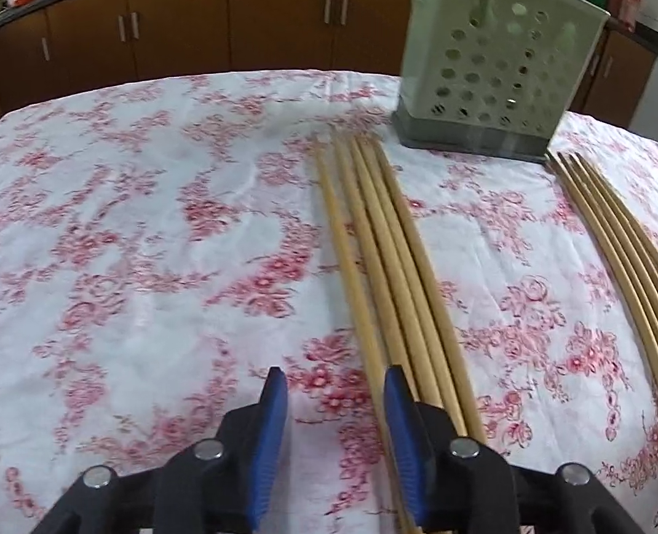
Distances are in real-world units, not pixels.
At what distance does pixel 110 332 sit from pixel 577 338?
213 mm

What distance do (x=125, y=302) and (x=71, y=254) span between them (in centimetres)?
5.4

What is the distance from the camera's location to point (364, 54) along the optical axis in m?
1.228

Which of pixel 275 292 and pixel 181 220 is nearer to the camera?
pixel 275 292

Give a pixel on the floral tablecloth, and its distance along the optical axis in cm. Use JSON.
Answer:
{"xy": [93, 267], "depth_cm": 16.2}

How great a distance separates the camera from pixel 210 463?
69 mm

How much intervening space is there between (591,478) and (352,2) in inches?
54.97

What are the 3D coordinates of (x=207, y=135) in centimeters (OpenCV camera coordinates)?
(-8.6, -9.4, 24.8)

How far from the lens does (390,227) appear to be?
7.35 inches

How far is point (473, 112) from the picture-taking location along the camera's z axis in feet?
0.768

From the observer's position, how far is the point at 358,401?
0.129m

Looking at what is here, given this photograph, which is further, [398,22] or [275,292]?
[398,22]

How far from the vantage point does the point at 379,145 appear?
0.244 meters

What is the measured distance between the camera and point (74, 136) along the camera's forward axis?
253 millimetres

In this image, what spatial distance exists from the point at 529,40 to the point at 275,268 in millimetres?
215

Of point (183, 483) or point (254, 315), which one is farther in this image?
point (254, 315)

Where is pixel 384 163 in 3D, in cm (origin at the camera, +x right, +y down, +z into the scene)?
(3.4, -6.5, 22.8)

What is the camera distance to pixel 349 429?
4.81 inches
